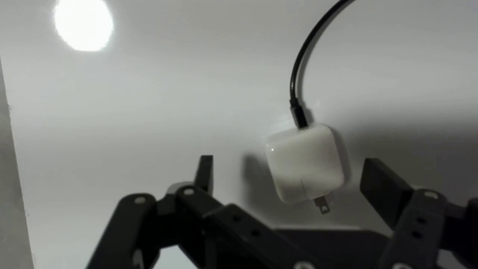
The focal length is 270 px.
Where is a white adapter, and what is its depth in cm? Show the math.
Location: (301, 150)
Opposite edges: (271, 172), (338, 154)
Span in pixels = √((338 - 271)² + (172 - 154)²) = 69 px
Actual span ≈ 4.6 cm
Distance = focal length · actual span / span in pixels = 270 · 4.6 / 69 = 18.0 cm
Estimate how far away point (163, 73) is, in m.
0.19
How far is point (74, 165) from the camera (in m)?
0.20
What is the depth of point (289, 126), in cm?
20.1
